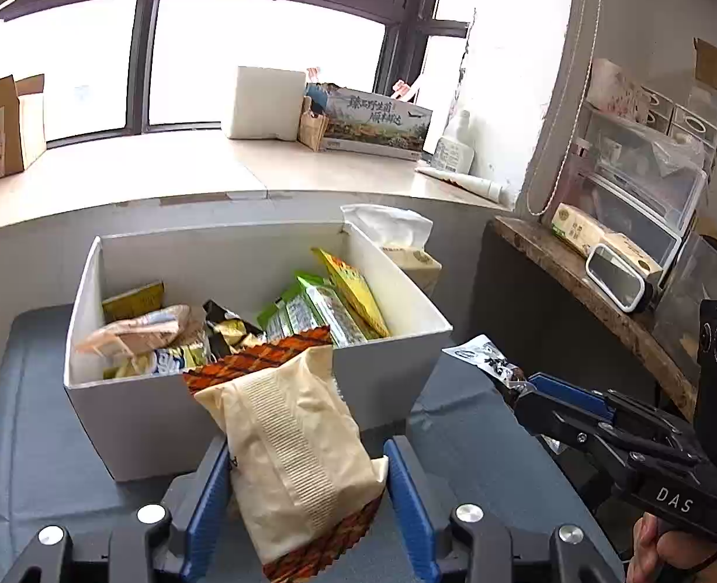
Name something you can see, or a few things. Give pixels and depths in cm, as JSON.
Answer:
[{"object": "white box", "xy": [142, 420], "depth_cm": 18.8}, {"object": "beige snack packet", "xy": [297, 449], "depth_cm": 10.1}]

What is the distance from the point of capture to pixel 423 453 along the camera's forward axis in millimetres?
319

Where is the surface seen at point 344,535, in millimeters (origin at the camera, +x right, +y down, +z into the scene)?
(-2, 74, 92)

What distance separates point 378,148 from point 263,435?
85.2cm

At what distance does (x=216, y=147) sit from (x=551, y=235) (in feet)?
2.42

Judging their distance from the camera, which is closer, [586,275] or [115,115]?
[586,275]

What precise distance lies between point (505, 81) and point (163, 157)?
29.16 inches

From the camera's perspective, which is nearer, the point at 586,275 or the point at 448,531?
the point at 448,531

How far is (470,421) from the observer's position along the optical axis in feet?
1.21

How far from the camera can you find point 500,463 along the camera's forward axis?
1.074 ft

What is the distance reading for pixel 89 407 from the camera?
16.3cm

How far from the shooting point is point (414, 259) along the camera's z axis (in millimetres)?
487

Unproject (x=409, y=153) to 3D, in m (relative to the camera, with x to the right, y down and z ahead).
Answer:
(0.142, -0.368, 0.902)

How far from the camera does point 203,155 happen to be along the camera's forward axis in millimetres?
573

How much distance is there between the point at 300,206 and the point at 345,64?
74.2cm

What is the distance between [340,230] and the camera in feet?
1.41

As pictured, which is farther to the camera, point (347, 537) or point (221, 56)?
point (221, 56)

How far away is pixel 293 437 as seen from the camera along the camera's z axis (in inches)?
4.08
